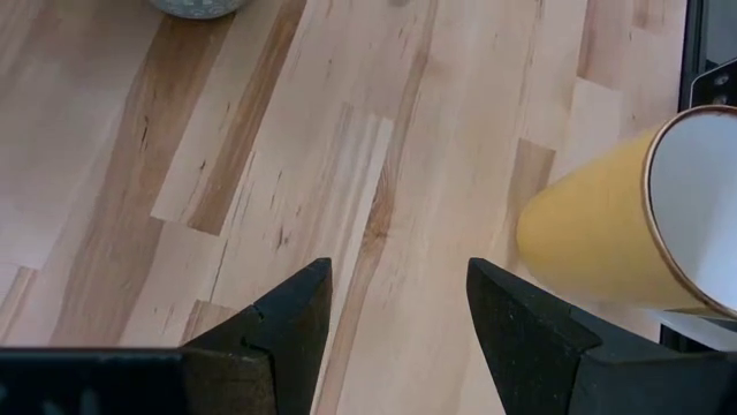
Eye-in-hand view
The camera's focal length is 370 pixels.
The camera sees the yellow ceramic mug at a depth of 16.3 centimeters.
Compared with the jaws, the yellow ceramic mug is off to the right.
